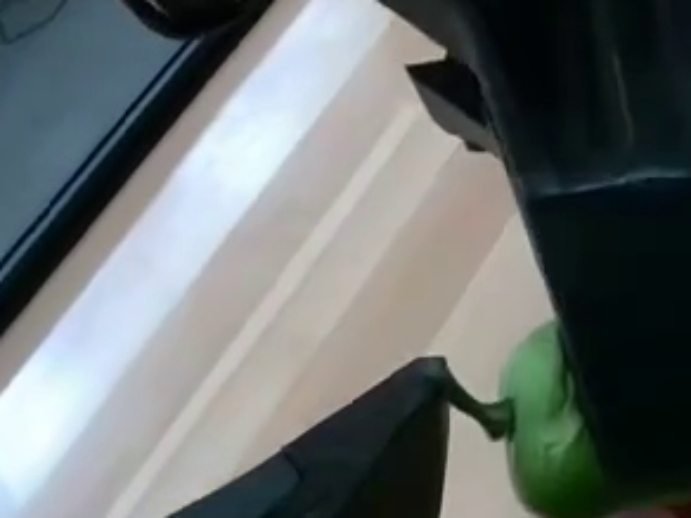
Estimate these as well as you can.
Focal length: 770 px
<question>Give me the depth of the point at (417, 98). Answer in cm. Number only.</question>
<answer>39.5</answer>
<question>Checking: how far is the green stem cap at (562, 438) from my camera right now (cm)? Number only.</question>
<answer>9.4</answer>
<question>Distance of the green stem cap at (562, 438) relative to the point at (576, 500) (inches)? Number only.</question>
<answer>0.3</answer>
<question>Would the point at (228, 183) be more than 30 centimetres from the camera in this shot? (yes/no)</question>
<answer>Yes</answer>
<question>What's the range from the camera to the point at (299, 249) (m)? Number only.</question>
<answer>0.381</answer>
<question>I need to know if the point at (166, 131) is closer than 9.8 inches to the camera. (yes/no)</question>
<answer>No</answer>
